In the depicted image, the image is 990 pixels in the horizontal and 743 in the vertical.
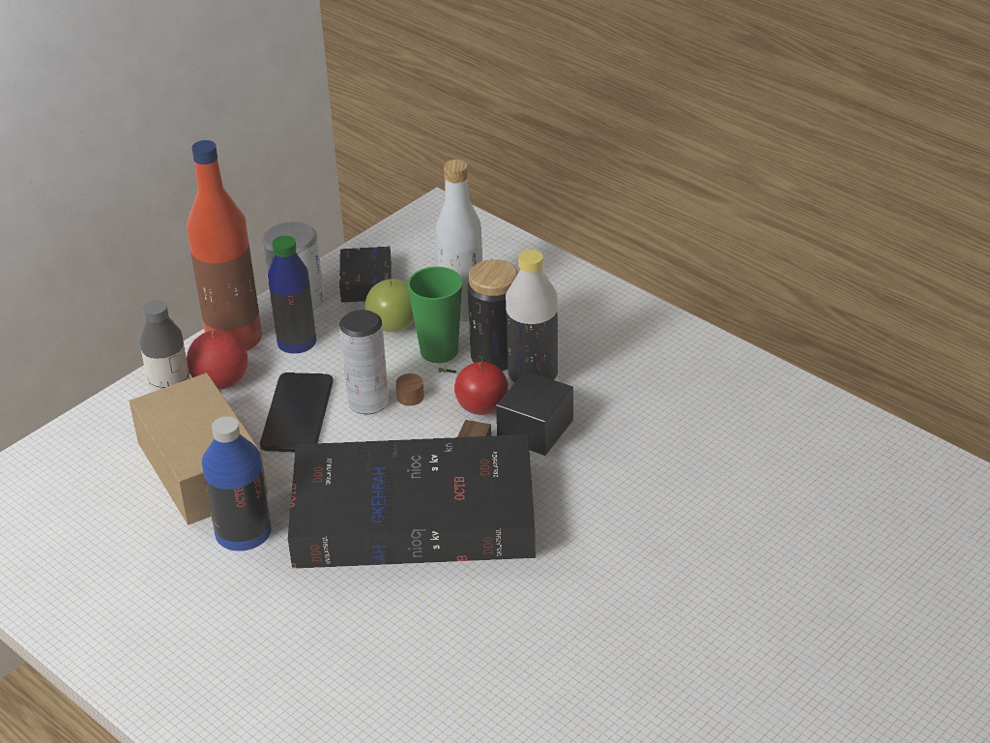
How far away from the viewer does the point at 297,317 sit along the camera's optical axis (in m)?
2.275

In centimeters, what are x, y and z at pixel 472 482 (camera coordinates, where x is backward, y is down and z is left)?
(-203.4, 13.0, 2.7)

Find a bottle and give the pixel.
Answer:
(161,347)

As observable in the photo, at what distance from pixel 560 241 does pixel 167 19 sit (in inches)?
52.69

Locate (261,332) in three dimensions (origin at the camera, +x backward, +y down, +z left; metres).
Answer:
(-2.340, -0.053, 0.316)

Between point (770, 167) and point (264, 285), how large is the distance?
141.9cm

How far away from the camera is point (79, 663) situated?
1.902 m

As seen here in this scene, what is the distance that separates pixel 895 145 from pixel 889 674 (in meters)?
2.189

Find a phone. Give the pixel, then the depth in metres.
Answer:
(296, 411), 2.207 metres

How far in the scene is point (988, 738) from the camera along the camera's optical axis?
178.6cm

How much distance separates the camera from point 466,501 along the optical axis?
6.593 ft

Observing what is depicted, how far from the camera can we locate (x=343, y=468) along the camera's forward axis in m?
2.059

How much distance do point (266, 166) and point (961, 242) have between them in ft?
5.148

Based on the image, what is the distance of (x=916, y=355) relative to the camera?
3.263 m

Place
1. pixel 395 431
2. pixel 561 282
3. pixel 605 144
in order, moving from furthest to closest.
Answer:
1. pixel 605 144
2. pixel 561 282
3. pixel 395 431

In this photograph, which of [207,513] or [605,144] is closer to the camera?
[207,513]

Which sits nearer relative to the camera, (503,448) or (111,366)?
(503,448)

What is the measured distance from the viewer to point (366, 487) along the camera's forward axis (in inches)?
80.06

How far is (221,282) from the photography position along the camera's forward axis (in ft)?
7.344
